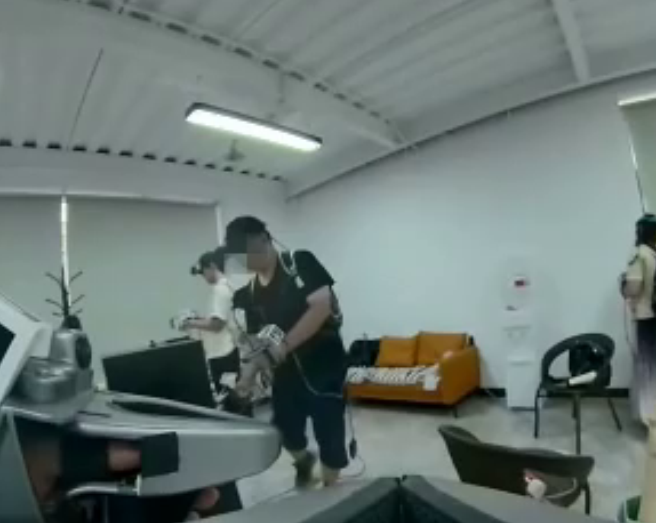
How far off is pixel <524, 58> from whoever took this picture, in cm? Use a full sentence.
The range from the camera to pixel <524, 58> is 223.2 cm.

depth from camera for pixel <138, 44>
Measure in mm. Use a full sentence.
From the lens, pixel <138, 44> is about 1803 mm away.

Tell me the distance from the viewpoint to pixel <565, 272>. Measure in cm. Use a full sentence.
Along the camera's viewing axis, pixel <565, 272> is 239.2 cm out.

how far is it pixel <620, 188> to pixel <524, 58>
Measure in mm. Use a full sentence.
Measured point to point, pixel <620, 188> and pixel <524, 58> are 1293 mm apart.

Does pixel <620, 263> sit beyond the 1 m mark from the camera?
yes

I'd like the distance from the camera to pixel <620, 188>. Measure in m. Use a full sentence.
Looking through the camera, pixel <620, 188> is about 2.132 m away.

